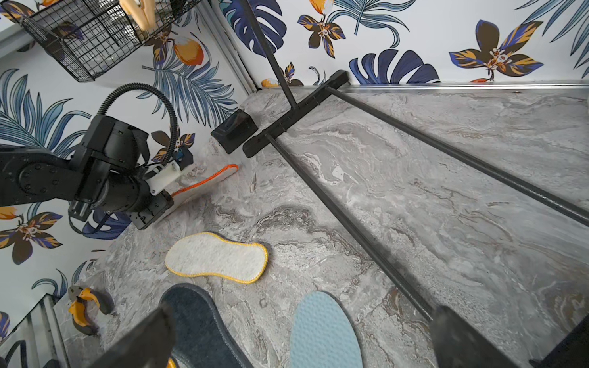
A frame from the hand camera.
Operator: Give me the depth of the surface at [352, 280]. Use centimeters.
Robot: Roughly 35.2 cm.
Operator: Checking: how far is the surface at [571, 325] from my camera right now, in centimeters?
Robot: The depth is 23.9 cm.
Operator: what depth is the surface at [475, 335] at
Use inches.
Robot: Roughly 3.2 in.
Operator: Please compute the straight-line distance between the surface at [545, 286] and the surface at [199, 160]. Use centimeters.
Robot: Just about 71.5 cm.
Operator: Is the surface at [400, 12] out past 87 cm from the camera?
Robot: No.
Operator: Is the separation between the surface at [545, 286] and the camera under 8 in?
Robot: No.
